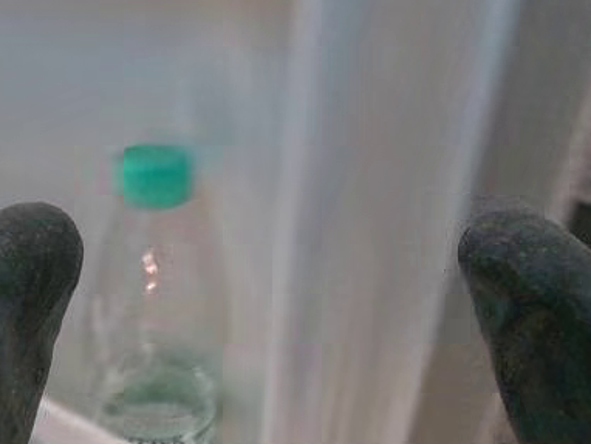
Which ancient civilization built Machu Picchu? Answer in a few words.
The Inca
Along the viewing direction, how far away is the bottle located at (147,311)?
0.262 metres.
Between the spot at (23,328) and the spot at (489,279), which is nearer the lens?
The spot at (23,328).
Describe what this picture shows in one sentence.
Two dark gripper fingers frame a clear bottle with a green cap, in front of a pale, blurry background.
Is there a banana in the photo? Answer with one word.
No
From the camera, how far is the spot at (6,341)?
0.068 metres.
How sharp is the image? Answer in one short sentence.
The image is quite blurry, especially in the background.
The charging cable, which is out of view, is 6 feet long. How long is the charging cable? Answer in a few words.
6 feet
